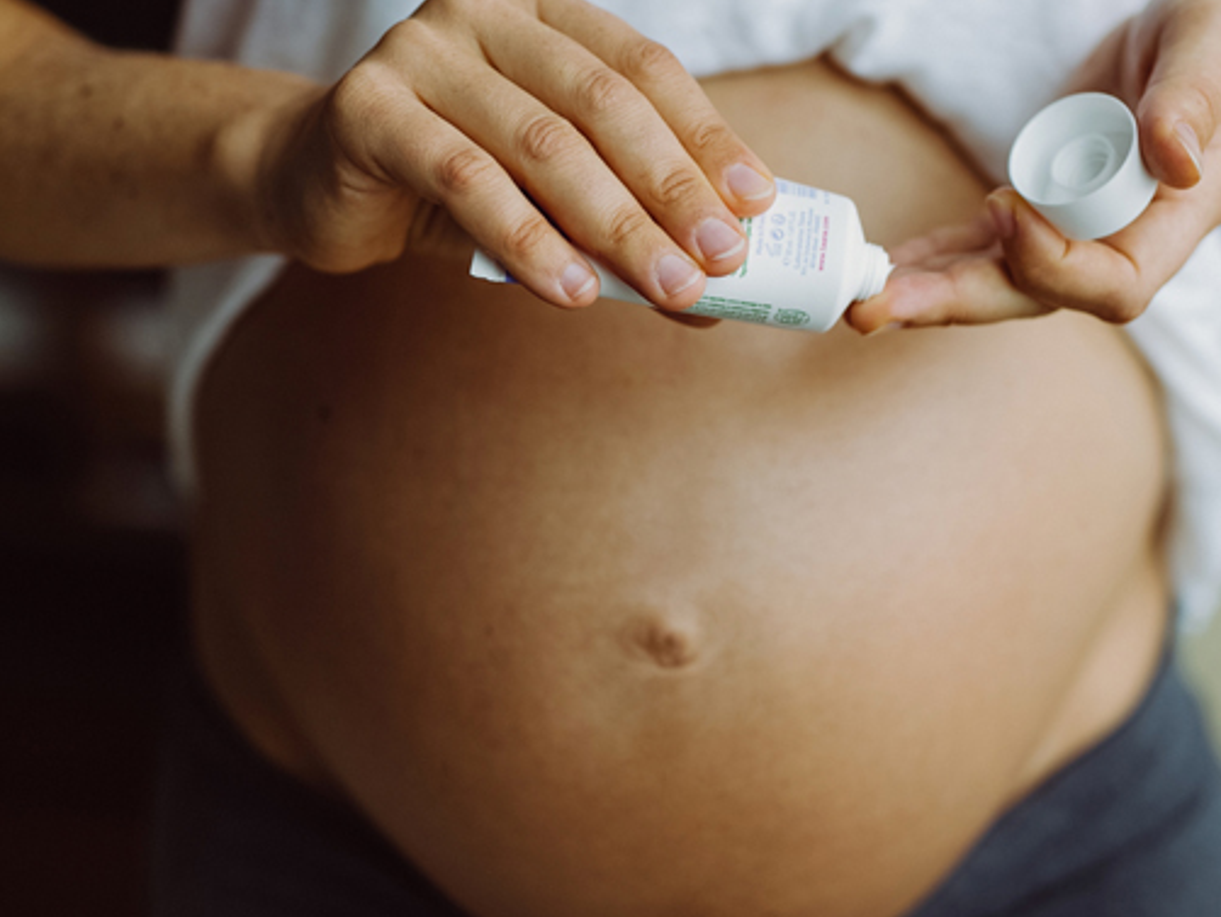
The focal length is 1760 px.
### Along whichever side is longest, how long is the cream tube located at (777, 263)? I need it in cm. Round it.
11 cm

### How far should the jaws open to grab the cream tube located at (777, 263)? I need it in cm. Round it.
4 cm

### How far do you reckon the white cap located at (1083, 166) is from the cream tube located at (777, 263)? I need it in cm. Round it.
10 cm

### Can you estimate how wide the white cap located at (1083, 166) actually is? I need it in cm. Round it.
4 cm

